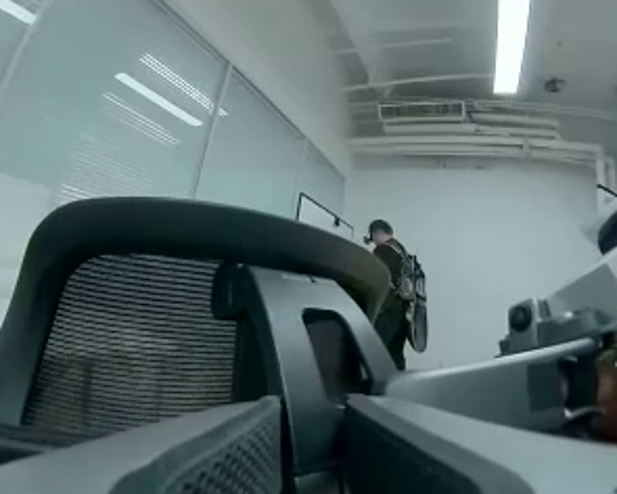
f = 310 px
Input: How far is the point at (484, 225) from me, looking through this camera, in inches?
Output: Approx. 120.4in
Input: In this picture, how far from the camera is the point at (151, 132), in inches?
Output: Approx. 57.6in
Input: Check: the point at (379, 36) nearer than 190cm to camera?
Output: No
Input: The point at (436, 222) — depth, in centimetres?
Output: Approx. 326.0cm
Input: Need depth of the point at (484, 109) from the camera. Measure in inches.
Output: Approx. 110.5in
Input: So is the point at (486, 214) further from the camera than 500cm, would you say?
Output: No
